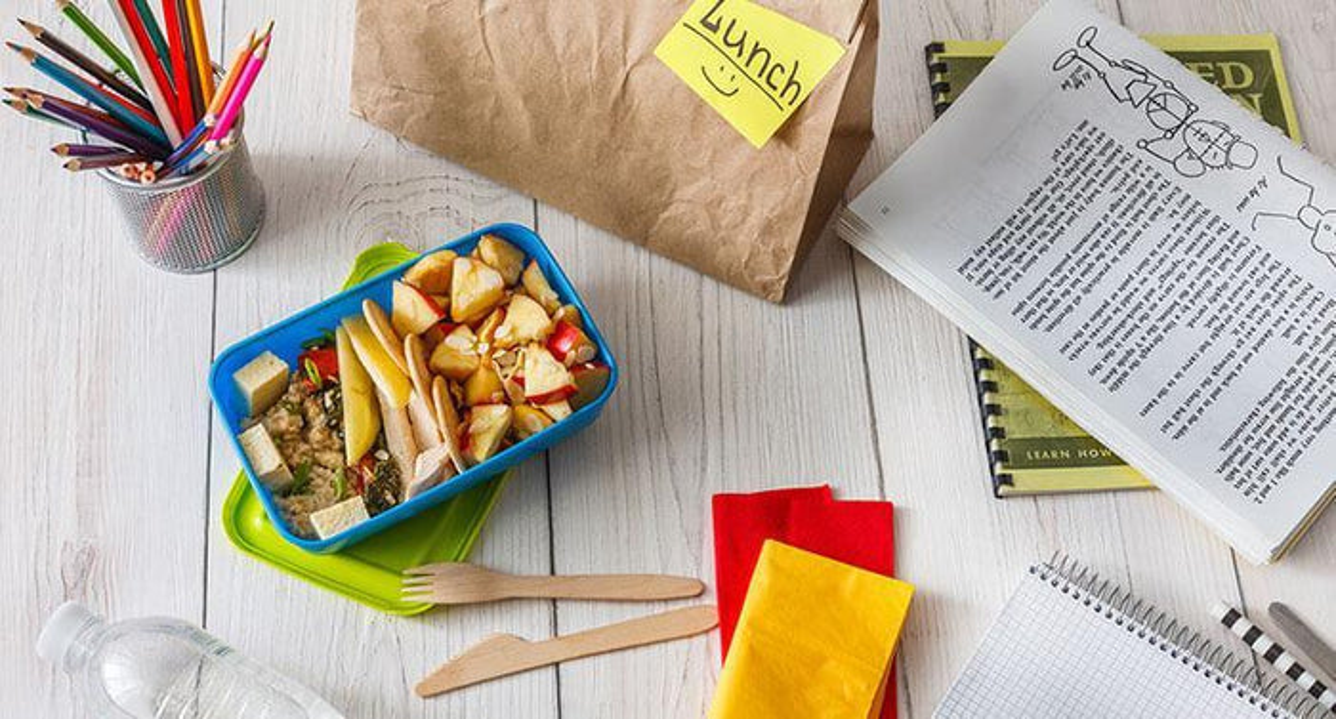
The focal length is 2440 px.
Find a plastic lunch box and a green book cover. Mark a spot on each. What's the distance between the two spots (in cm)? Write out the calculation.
Plastic lunch box: at (380, 294), depth: about 134.2 cm
Green book cover: at (1002, 393), depth: about 138.6 cm
Difference in the image plane: about 35.3 cm
Depth difference = 138.6 - 134.2 = 4.4 cm
Straight-line distance = sqrt(difference in the image plane^2 + depth difference^2) = sqrt(35.3^2 + 4.4^2) = 35.6 cm
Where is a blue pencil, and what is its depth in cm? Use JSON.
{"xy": [90, 92], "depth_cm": 126.7}
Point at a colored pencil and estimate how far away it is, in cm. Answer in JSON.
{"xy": [98, 128], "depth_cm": 127.6}
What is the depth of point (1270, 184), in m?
1.415
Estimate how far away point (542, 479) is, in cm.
135.1
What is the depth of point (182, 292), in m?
1.392
